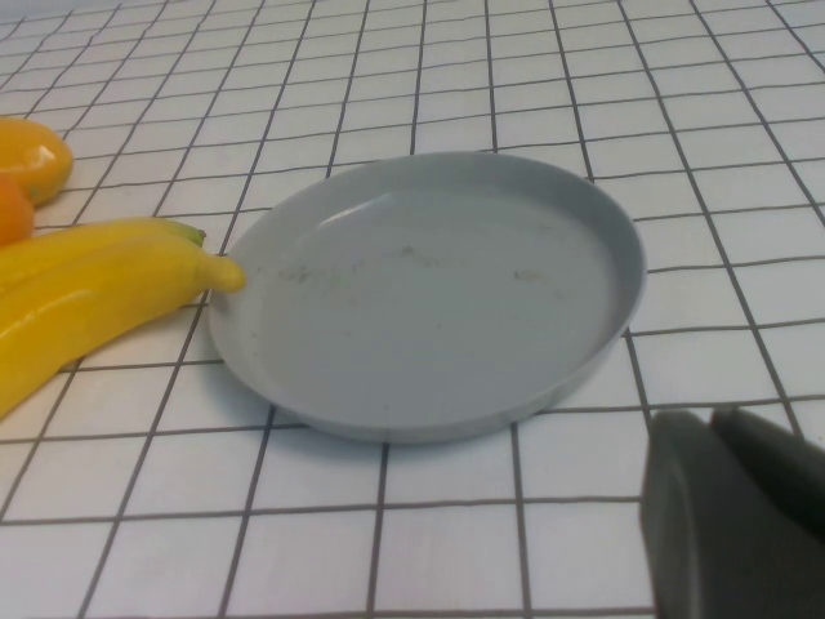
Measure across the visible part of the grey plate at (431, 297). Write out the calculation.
True size ≈ 18.7 cm
Edge pixels: (211, 327), (645, 269)
Size in pixels = sqrt((645 - 211)^2 + (327 - 269)^2) = 438 px
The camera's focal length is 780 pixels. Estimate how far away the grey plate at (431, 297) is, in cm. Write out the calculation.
Distance from the camera = focal length * true size / size in pixels = 780 * 18.7 / 438 = 33.3 cm
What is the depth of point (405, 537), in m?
0.268
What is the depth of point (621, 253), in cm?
34.3
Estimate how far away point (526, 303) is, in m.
0.340
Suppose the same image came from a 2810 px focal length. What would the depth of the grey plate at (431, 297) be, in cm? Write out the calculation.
Distance from the camera = focal length * true size / size in pixels = 2810 * 18.7 / 438 = 120.0 cm
